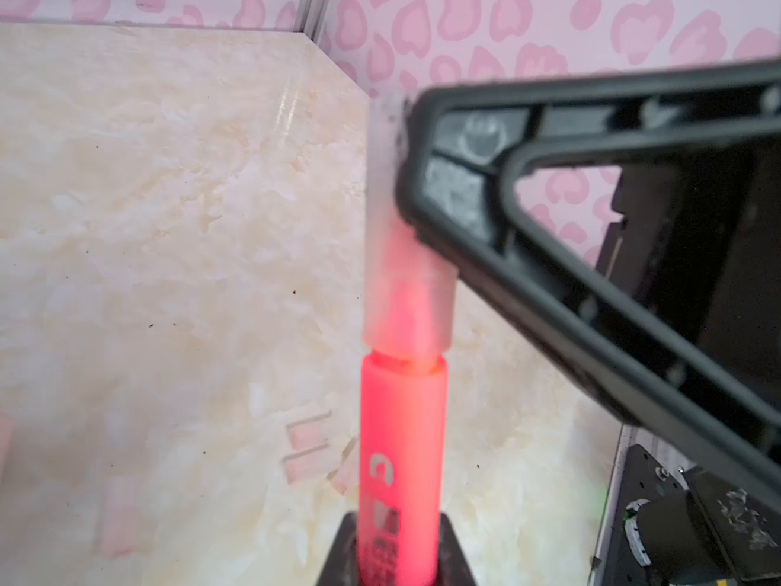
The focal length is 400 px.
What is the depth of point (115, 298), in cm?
28.1
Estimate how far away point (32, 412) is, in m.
0.225
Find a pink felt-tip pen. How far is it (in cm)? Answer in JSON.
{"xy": [409, 554], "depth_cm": 6.8}
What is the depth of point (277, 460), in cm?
27.0
